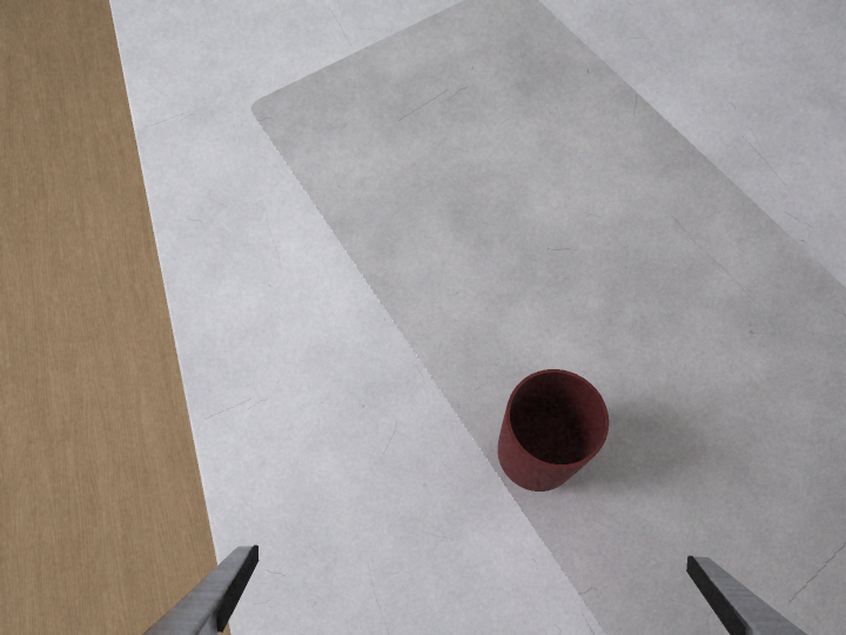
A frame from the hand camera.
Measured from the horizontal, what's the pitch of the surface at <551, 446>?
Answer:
about 0°
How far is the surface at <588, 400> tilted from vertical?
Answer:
about 0°
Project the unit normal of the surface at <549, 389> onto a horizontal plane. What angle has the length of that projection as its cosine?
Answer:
about 1°
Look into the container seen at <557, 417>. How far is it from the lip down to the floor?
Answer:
about 2 inches
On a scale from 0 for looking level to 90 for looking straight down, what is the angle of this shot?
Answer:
about 65°
